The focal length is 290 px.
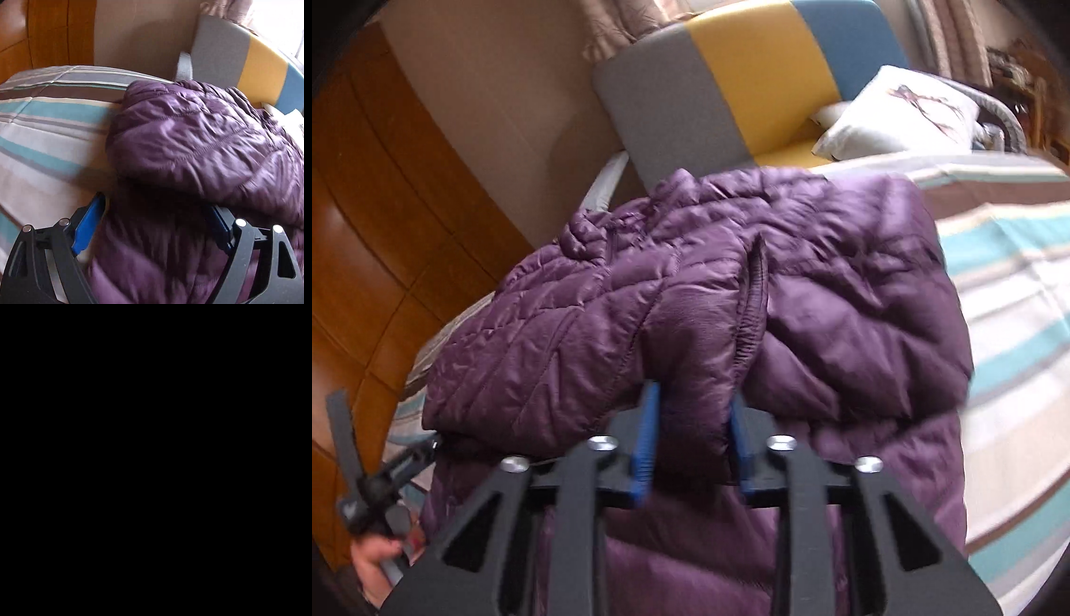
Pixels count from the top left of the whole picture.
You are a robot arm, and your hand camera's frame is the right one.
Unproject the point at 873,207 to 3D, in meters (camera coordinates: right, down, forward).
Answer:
(0.113, -0.068, 0.145)

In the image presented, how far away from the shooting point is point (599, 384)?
125mm

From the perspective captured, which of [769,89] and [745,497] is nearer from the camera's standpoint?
[745,497]

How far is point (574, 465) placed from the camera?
0.217 ft

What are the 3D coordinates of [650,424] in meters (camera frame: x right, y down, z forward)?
(-0.014, 0.037, 0.094)

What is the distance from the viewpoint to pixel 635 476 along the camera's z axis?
6.9 cm

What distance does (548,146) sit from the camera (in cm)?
111.0

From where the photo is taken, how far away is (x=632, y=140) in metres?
0.828

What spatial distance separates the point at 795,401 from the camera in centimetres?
11.8

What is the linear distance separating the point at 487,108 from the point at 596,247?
1.475 metres

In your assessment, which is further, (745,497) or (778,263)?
(778,263)

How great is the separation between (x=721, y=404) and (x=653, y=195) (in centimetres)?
26.5

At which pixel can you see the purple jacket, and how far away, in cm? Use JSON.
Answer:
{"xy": [701, 303], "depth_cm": 11.5}

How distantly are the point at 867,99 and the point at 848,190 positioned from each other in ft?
1.942

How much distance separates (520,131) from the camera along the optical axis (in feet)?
3.366

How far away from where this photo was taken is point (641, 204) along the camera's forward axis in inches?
12.33

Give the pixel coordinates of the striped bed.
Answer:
[1012, 294]

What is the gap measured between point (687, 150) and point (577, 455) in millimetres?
966

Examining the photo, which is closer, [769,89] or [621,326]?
[621,326]
